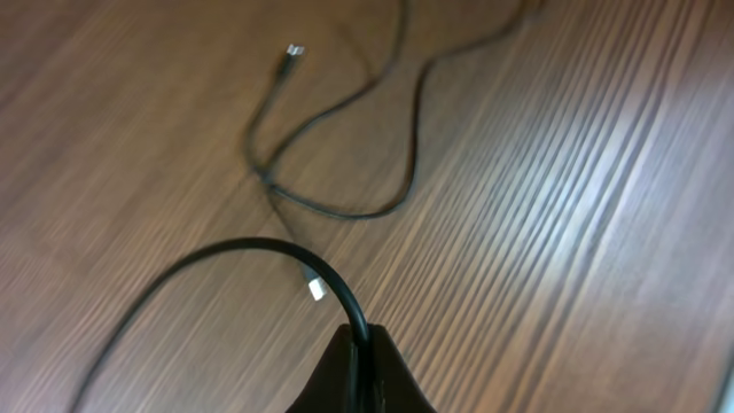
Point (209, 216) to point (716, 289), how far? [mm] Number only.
404
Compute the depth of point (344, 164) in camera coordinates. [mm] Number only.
264
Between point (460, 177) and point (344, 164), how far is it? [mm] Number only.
87
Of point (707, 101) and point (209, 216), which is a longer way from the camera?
point (707, 101)
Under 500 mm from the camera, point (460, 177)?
Yes.
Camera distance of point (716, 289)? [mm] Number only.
306
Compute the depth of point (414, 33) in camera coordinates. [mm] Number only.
282
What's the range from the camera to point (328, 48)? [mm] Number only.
270
